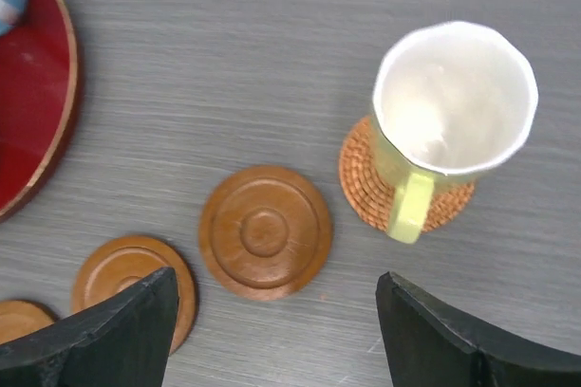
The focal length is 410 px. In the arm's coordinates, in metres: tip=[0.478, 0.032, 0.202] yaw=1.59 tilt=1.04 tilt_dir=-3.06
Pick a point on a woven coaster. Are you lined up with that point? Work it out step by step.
Woven coaster: at (368, 193)
Going straight down, the gripper lands at: (306, 288)
Error right in the picture ≈ 0.051 m
Error up in the picture ≈ 0.075 m
Picture right, in the arm's axes = (cos(yaw), sin(yaw)) = (cos(1.59), sin(1.59)) = (-0.019, 1.000)
Picture up, in the arm's axes = (-sin(yaw), cos(yaw)) = (-1.000, -0.019)
Move = error right × picture right + error up × picture up = 0.051 × (-0.019, 1.000) + 0.075 × (-1.000, -0.019) = (-0.076, 0.050) m
Target = tip + move = (0.478, 0.032) + (-0.076, 0.050) = (0.402, 0.082) m
Distance to move = √((-0.076)² + 0.050²) = 0.091 m
Lined up (within 0.02 m)? 0.091 ≥ 0.02, so no
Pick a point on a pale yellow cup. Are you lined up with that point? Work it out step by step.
Pale yellow cup: at (456, 91)
Going straight down, the gripper lands at: (306, 288)
Error right in the picture ≈ 0.092 m
Error up in the picture ≈ 0.105 m
Picture right, in the arm's axes = (cos(yaw), sin(yaw)) = (cos(1.59), sin(1.59)) = (-0.019, 1.000)
Picture up, in the arm's axes = (-sin(yaw), cos(yaw)) = (-1.000, -0.019)
Move = error right × picture right + error up × picture up = 0.092 × (-0.019, 1.000) + 0.105 × (-1.000, -0.019) = (-0.107, 0.090) m
Target = tip + move = (0.478, 0.032) + (-0.107, 0.090) = (0.371, 0.122) m
Distance to move = √((-0.107)² + 0.090²) = 0.140 m
Lined up (within 0.02 m)? 0.140 ≥ 0.02, so no
